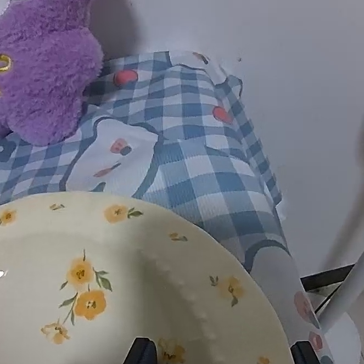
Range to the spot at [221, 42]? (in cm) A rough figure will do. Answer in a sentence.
The estimated depth of the spot at [221, 42] from the camera is 36 cm.
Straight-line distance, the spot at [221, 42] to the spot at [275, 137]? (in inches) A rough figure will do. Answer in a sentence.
The vector from the spot at [221, 42] to the spot at [275, 137] has a length of 7 in.
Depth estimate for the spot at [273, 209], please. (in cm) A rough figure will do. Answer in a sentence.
Looking through the camera, the spot at [273, 209] is about 19 cm away.
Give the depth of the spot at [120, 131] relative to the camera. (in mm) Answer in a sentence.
The z-distance from the camera to the spot at [120, 131] is 245 mm.
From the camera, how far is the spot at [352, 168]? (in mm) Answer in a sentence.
Looking through the camera, the spot at [352, 168] is about 536 mm away.
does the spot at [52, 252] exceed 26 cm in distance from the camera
No
